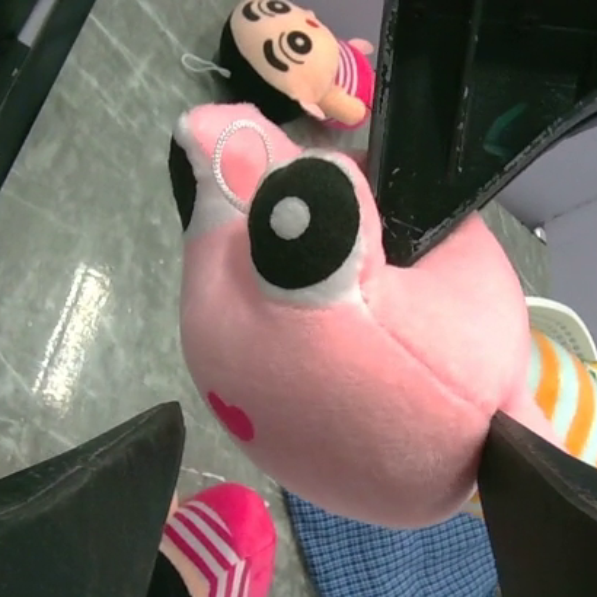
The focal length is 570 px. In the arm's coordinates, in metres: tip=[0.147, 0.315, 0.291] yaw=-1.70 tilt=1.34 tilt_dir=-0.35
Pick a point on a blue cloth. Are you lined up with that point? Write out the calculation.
Blue cloth: at (406, 596)
Spot straight below the gripper: (324, 417)
Gap right in the picture ~ 0.294 m
Gap up in the picture ~ -0.057 m
Picture right, in the arm's axes = (cos(yaw), sin(yaw)) = (cos(-1.70), sin(-1.70)) = (-0.129, -0.992)
Picture up, in the arm's axes = (-sin(yaw), cos(yaw)) = (0.992, -0.129)
Move = gap right * picture right + gap up * picture up = 0.294 * (-0.129, -0.992) + (-0.057) * (0.992, -0.129) = (-0.094, -0.284) m
Goal = tip + move = (0.147, 0.315) + (-0.094, -0.284) = (0.053, 0.031) m
Length of the move = sqrt((-0.094)**2 + (-0.284)**2) = 0.299 m
Lined up (within 0.02 m)? 0.299 >= 0.02, so no
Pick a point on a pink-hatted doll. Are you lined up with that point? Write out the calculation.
Pink-hatted doll: at (283, 61)
Spot straight below the gripper: (324, 417)
Gap right in the picture ~ 0.106 m (measured parallel to the ground, though from here the point appears left of the landing spot)
Gap up in the picture ~ 0.368 m
Picture right, in the arm's axes = (cos(yaw), sin(yaw)) = (cos(-1.70), sin(-1.70)) = (-0.129, -0.992)
Picture up, in the arm's axes = (-sin(yaw), cos(yaw)) = (0.992, -0.129)
Move = gap right * picture right + gap up * picture up = 0.106 * (-0.129, -0.992) + 0.368 * (0.992, -0.129) = (0.351, -0.153) m
Goal = tip + move = (0.147, 0.315) + (0.351, -0.153) = (0.498, 0.162) m
Length of the move = sqrt(0.351**2 + (-0.153)**2) = 0.383 m
Lined up (within 0.02 m)? 0.383 >= 0.02, so no
